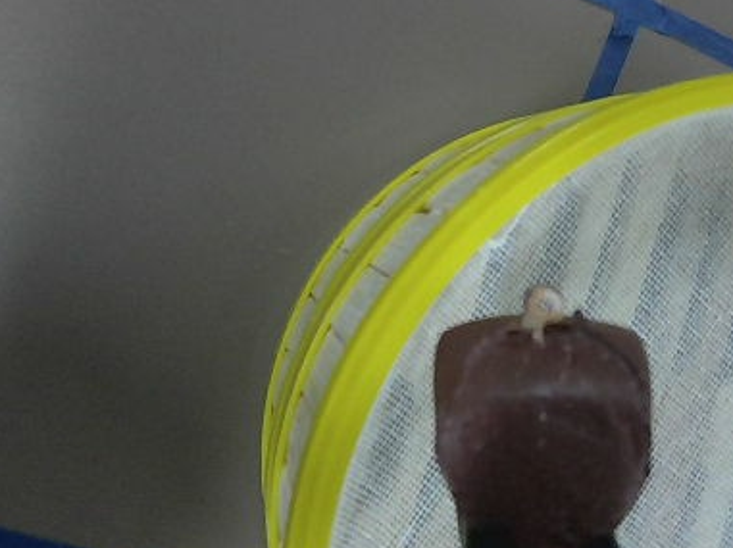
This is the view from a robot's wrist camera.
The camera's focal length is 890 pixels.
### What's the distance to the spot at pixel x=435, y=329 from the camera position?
20.7 cm

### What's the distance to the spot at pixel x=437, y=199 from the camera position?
21.3 cm

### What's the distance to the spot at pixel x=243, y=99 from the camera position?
28.9 cm

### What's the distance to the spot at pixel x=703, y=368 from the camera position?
22.8 cm

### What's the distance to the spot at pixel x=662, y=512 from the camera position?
22.9 cm

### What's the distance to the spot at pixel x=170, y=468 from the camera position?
29.7 cm

